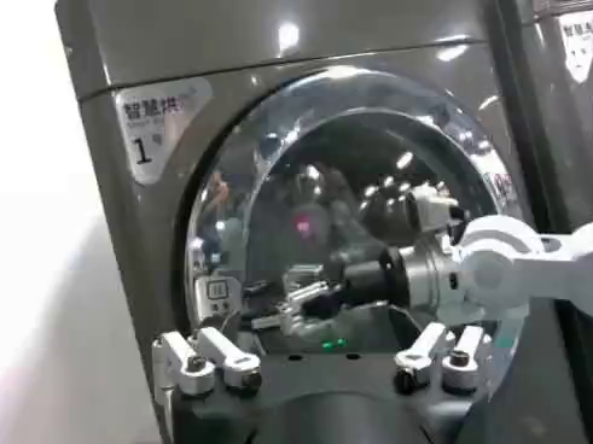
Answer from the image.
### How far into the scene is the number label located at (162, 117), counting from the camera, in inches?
20.1 inches

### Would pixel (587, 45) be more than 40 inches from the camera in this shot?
no

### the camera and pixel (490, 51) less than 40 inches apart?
yes

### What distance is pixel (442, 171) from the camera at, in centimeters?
62.5 centimeters

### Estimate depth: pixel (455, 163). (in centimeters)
62.4 centimeters

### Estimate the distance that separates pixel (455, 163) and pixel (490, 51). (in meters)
0.228 meters

